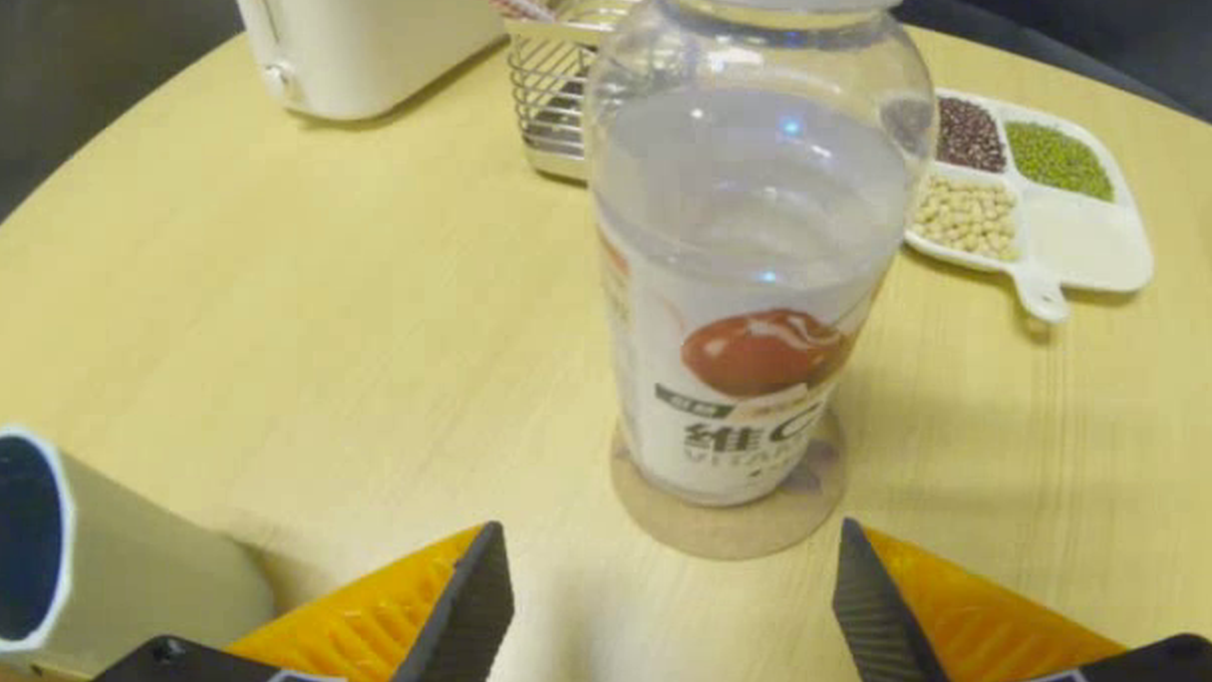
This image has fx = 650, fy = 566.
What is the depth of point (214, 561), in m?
0.145
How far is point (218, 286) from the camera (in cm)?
27.8
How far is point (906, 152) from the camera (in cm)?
9.4
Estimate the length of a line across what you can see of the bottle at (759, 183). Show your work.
Physical size ~ 5.4 cm
Edges: (591, 194), (927, 173)
Apparent size = sqrt((927 - 591)**2 + (194 - 173)**2) = 337 px
